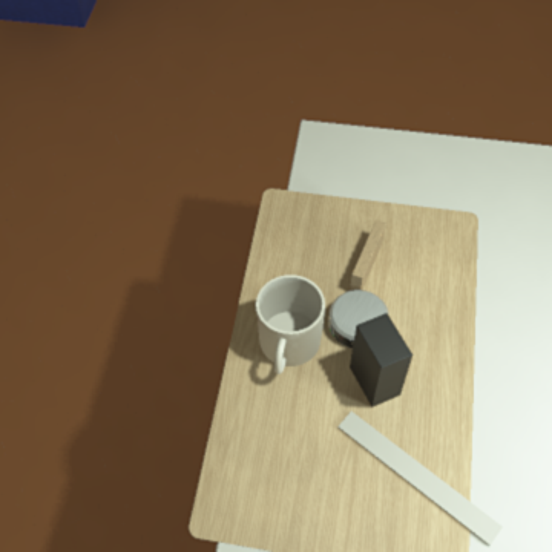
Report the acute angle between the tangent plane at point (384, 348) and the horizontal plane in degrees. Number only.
0
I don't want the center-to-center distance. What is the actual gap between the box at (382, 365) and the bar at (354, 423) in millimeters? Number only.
24
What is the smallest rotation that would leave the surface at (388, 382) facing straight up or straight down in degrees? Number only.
90
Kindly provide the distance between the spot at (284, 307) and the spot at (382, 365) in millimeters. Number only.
215
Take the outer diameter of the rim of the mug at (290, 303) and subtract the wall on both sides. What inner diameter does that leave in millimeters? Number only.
86
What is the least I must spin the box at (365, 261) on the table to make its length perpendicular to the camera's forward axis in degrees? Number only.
67
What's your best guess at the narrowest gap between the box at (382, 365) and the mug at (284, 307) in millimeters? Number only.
49
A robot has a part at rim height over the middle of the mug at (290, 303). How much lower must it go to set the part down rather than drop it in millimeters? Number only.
92
